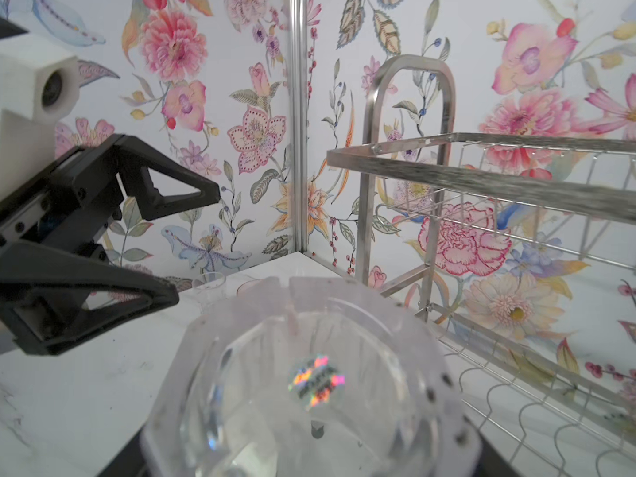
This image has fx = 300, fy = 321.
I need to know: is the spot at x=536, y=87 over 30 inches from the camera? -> No
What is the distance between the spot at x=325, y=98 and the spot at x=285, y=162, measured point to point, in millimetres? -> 190 millimetres
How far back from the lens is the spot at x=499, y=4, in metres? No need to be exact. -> 0.43 metres
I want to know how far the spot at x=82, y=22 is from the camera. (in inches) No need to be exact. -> 19 inches
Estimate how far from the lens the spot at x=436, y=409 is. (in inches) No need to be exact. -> 4 inches
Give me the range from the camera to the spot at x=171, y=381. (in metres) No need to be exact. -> 0.06 metres
